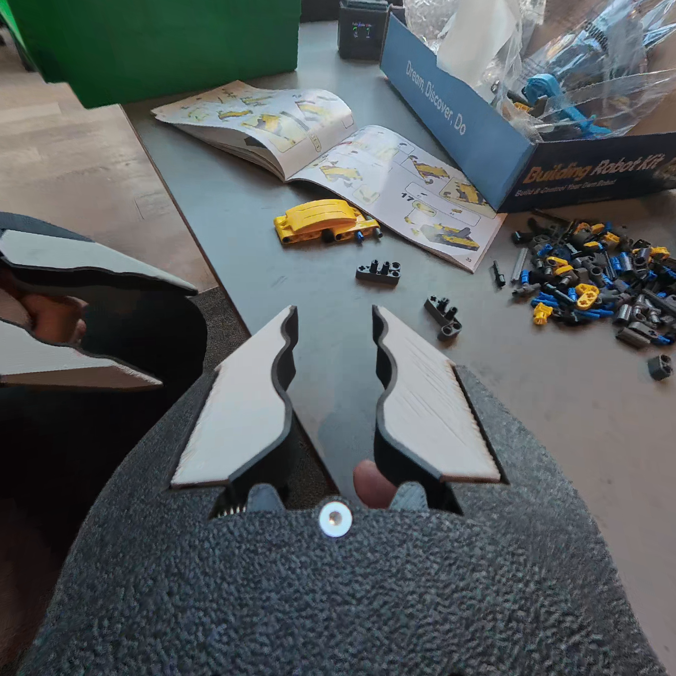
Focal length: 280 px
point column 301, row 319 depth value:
0.18 m
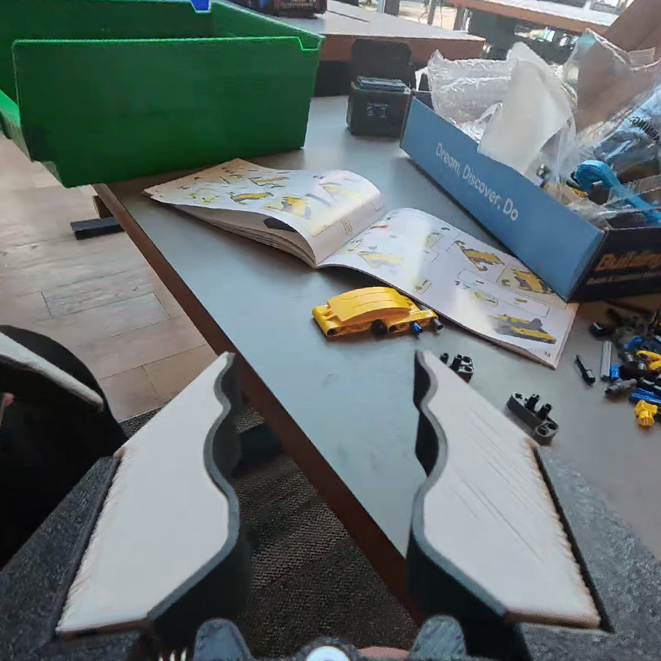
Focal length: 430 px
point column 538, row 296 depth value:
0.34 m
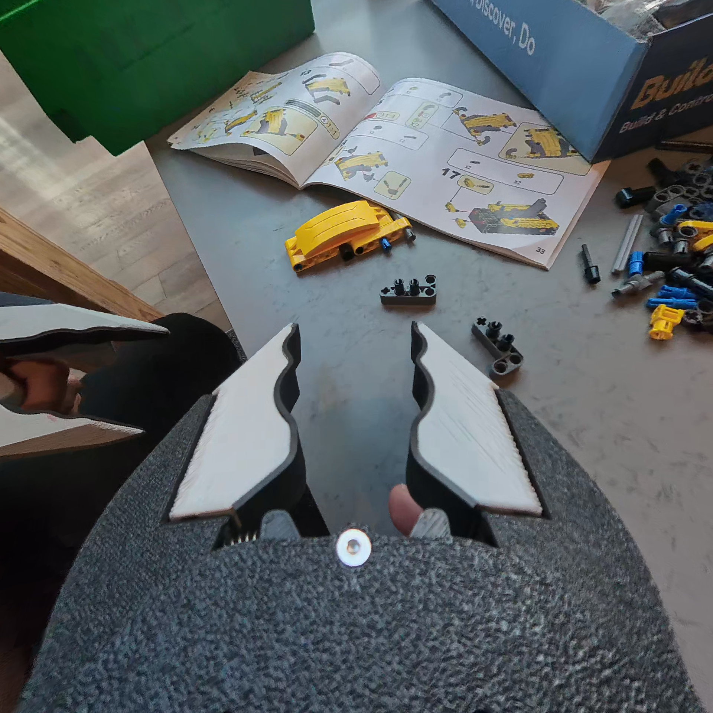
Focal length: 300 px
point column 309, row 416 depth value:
0.16 m
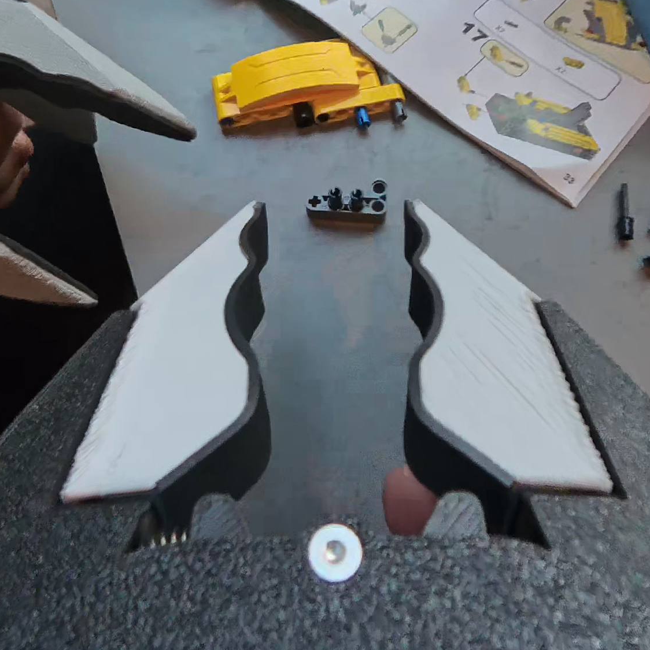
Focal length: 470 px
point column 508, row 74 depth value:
0.19 m
